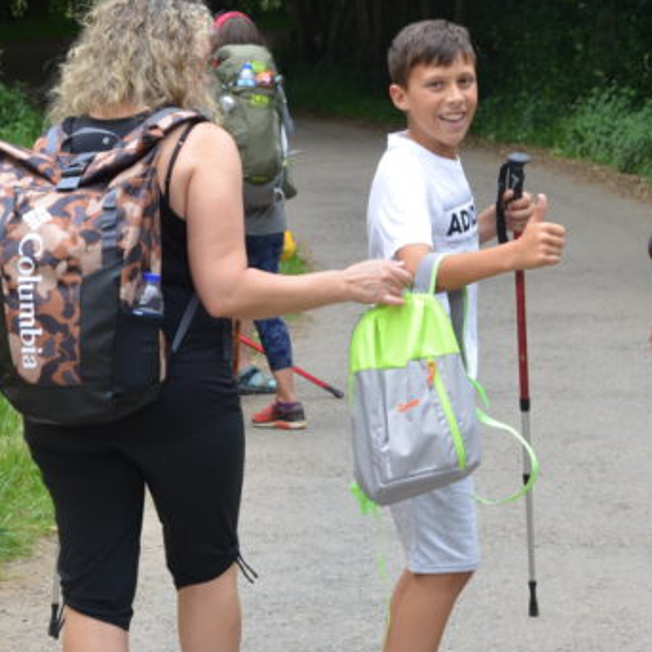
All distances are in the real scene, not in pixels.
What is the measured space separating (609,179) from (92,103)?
1539 cm

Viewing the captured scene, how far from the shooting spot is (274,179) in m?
8.94

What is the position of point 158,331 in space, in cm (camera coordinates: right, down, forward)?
(-34, 1, 419)

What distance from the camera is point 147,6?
437 centimetres

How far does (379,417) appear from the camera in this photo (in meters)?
4.44

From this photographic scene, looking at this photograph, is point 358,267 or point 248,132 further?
point 248,132

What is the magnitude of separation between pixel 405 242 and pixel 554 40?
20916 mm

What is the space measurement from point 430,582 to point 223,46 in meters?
4.62

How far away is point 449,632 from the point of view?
243 inches

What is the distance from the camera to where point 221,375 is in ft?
14.4

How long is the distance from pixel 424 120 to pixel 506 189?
27 centimetres

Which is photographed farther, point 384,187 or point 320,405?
point 320,405

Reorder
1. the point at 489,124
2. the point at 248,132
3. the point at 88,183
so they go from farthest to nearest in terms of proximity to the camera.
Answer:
the point at 489,124, the point at 248,132, the point at 88,183

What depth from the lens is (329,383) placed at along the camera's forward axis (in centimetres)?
1023

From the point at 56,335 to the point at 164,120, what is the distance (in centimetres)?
50

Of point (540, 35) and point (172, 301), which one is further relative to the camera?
point (540, 35)

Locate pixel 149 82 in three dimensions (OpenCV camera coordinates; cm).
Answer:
(-37, -51, 435)

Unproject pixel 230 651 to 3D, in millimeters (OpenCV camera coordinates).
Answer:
(-210, 720, 4568)

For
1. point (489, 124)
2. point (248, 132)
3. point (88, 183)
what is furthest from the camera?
point (489, 124)

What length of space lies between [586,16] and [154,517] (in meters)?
17.9

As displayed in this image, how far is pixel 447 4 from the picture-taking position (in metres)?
28.7

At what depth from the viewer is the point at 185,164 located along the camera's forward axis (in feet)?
13.8

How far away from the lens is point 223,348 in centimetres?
443
